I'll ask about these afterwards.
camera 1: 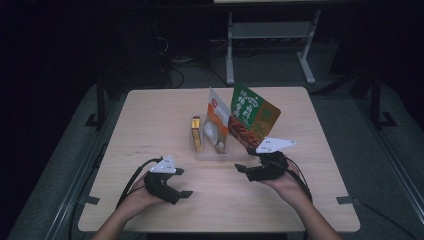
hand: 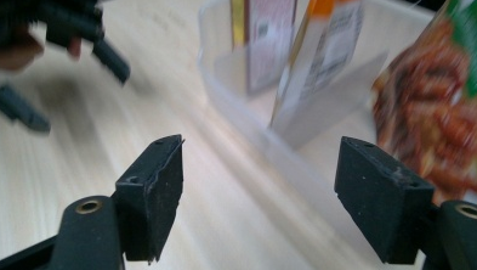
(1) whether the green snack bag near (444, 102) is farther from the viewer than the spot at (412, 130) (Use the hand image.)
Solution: Nope
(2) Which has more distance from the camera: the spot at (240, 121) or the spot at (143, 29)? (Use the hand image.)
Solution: The spot at (143, 29)
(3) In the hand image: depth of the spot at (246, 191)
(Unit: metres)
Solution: ~0.211 meters
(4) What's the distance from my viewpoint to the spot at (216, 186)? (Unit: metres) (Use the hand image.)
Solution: ~0.214 meters
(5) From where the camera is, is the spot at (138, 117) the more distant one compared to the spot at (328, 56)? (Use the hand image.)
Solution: Yep
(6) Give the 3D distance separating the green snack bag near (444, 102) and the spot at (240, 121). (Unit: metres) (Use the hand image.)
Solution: ~0.136 meters
